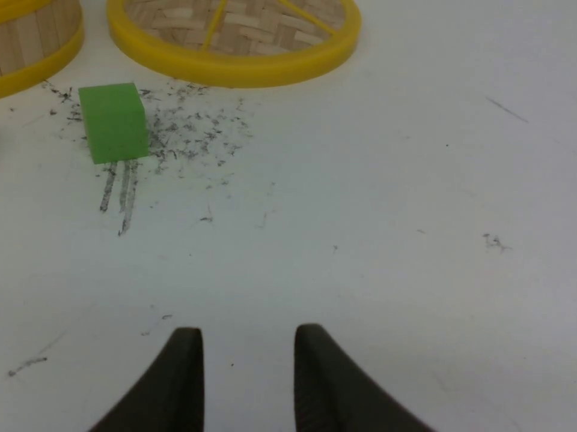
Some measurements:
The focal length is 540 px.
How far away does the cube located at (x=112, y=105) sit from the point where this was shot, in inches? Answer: 12.8 in
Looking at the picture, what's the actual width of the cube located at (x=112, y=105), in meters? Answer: 0.036 m
